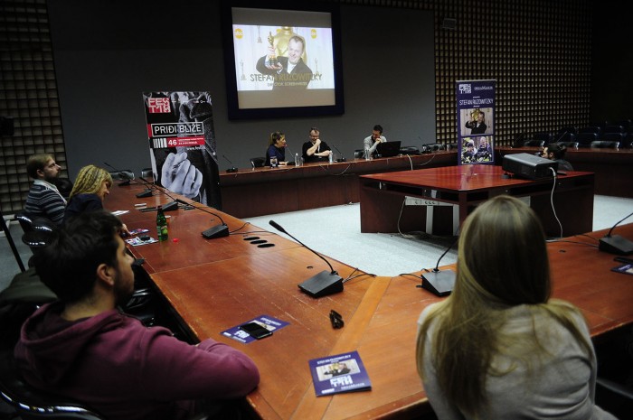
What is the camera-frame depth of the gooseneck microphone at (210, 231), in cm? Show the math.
Edge pixels: (174, 199), (229, 235)
Actual span across the view ≈ 39.1 cm
Span in pixels = √((229 − 174)² + (235 − 199)²) = 66 px
Focal length ≈ 480 px
Distance from the camera = focal length × actual span ÷ span in pixels = 480 × 39.1 ÷ 66 = 284.4 cm
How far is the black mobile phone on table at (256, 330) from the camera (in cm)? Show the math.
Edge pixels: (239, 326), (272, 333)
Actual span across the view ≈ 10.5 cm
Span in pixels = √((272 − 239)² + (333 − 326)²) = 34 px
Distance from the camera = focal length × actual span ÷ span in pixels = 480 × 10.5 ÷ 34 = 148.2 cm
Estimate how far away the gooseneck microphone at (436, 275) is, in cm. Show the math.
Edge pixels: (453, 240), (451, 292)
Actual span across the view ≈ 19.7 cm
Span in pixels = √((453 − 451)² + (292 − 240)²) = 52 px
Distance from the camera = focal length × actual span ÷ span in pixels = 480 × 19.7 ÷ 52 = 181.8 cm
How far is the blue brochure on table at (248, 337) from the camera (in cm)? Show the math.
Edge pixels: (221, 334), (288, 323)
Actual span across the view ≈ 21.7 cm
Span in pixels = √((288 − 221)² + (334 − 323)²) = 68 px
Distance from the camera = focal length × actual span ÷ span in pixels = 480 × 21.7 ÷ 68 = 153.2 cm
